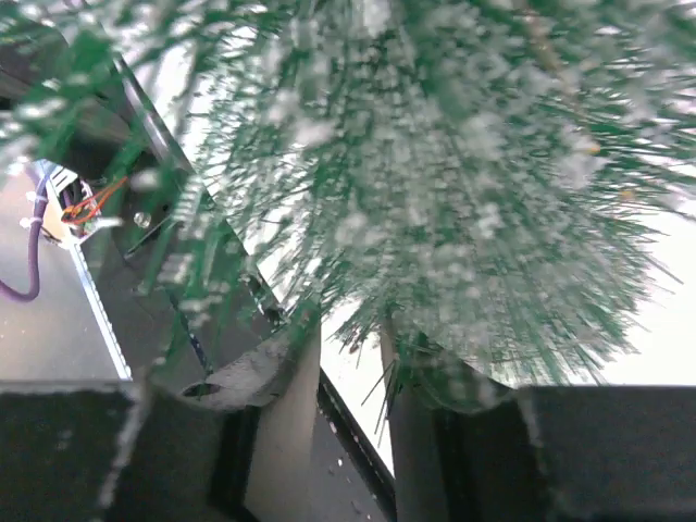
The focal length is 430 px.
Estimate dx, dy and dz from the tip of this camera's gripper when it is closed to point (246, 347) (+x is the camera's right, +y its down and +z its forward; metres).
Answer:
(-0.075, 0.043, 0.155)

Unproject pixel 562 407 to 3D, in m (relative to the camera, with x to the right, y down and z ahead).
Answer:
(0.017, 0.012, 0.034)

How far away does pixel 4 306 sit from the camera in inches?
15.48

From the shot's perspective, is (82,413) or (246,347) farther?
(246,347)

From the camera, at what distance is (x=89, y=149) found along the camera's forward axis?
344 millimetres

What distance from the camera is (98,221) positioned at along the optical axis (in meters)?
0.38

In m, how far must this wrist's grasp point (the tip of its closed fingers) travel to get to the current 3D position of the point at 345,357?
0.14

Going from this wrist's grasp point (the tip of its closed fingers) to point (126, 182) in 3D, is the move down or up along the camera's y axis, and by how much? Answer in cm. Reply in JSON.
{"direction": "up", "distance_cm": 9.1}

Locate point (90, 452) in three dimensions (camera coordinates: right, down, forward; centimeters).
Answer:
(-2.0, 1.4, 3.1)

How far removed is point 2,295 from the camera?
1.295 feet

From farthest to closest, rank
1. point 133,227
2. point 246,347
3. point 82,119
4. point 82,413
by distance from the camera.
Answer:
point 133,227 → point 82,119 → point 246,347 → point 82,413

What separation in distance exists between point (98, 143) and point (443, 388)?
14.65 inches

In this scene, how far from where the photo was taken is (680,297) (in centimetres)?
23.3

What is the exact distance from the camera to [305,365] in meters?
0.10

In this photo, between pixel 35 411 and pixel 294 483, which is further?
pixel 294 483

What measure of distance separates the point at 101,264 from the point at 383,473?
0.949ft

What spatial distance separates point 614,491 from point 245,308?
0.30 m

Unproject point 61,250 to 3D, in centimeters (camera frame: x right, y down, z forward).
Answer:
(-26.9, -1.2, 38.8)

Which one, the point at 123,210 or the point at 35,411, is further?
the point at 123,210

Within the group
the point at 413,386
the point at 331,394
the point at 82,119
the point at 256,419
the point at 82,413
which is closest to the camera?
the point at 82,413

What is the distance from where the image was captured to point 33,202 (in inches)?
16.36

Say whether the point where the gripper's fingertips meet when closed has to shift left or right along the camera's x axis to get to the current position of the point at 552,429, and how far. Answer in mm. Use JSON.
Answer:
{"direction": "right", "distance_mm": 17}

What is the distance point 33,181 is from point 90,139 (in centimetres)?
14.2

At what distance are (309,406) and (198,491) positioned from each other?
0.224 feet

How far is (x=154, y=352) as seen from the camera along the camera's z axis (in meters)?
0.33

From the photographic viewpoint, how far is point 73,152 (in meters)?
0.34

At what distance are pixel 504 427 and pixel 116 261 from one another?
1.277ft
